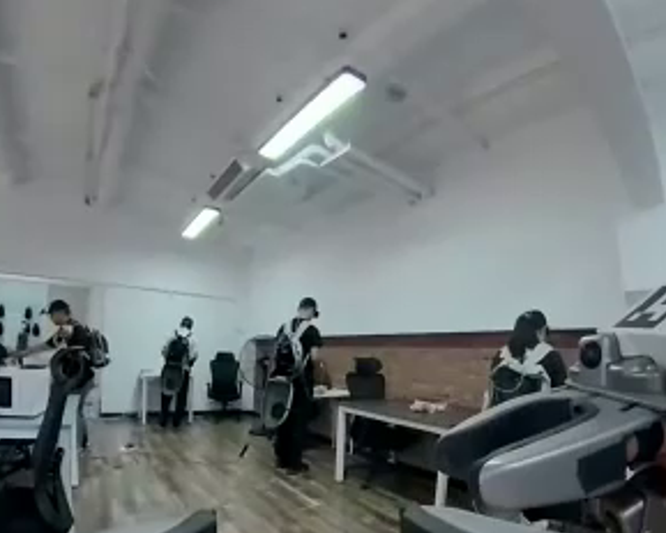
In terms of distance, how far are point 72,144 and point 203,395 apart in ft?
13.55

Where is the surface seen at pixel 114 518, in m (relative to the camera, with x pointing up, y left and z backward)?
(-1.600, 1.453, -1.642)

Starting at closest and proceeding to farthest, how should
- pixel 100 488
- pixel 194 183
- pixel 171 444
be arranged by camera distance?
pixel 100 488 < pixel 171 444 < pixel 194 183

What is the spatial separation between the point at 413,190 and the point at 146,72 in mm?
2542

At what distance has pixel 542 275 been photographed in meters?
2.45

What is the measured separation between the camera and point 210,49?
8.337 ft

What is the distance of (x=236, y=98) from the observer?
307.3 cm

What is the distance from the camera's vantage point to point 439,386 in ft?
9.77

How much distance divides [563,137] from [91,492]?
4587 millimetres

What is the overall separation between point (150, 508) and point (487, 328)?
2.96m

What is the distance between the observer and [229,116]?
10.843 ft

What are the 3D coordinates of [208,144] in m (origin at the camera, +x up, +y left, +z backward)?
(1.384, 1.340, -3.723)

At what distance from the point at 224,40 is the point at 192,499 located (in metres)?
3.53

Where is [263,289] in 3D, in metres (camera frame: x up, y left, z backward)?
(-0.360, 1.130, -5.634)

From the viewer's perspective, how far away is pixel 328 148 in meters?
2.75

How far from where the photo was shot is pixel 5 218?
4.17m

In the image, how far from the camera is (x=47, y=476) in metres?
0.94

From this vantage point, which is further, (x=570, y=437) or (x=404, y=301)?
(x=404, y=301)

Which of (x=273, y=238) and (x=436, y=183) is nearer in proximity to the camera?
(x=436, y=183)

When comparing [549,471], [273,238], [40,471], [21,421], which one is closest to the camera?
[549,471]

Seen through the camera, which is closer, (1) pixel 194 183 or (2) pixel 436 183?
(2) pixel 436 183

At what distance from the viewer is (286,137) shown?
2703 mm

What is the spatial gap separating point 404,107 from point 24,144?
450.2 centimetres
